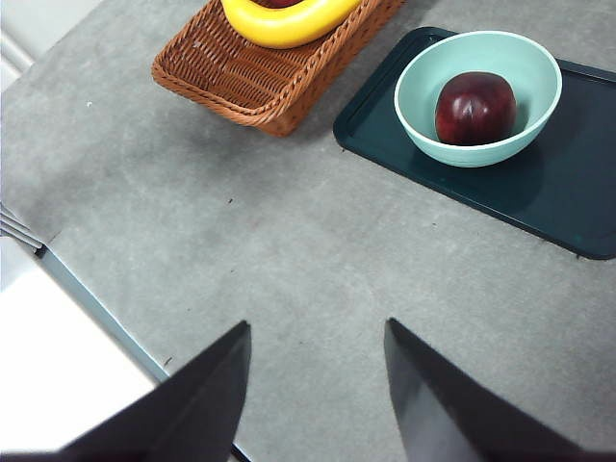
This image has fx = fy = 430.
What depth would a depth sensor at the camera report for the teal bowl seen at [416, 75]? In inches, please. Answer: 14.6 in
need distance the dark maroon plum seen at [476, 108] to the teal bowl seen at [416, 75]
In inches, please. Answer: 2.7 in
What's the camera depth reading for the dark tray seen at [567, 182]? In inches, please. Answer: 13.2 in
Which one's further back, the spot at pixel [576, 222] or the spot at pixel [286, 269]? Answer: the spot at pixel [286, 269]
what depth is the dark maroon plum seen at [476, 108] at
In inches, please. Answer: 12.9 in
What distance separates the spot at pixel [384, 108] from the camera? In inches, please. Answer: 16.7 in
Can you tell me which is farther away, the spot at pixel [434, 116] or the spot at pixel [583, 410]? Answer: the spot at pixel [434, 116]
Work out whether the spot at pixel [71, 115] or the spot at pixel [366, 163] is the more distant one. Answer: the spot at pixel [71, 115]
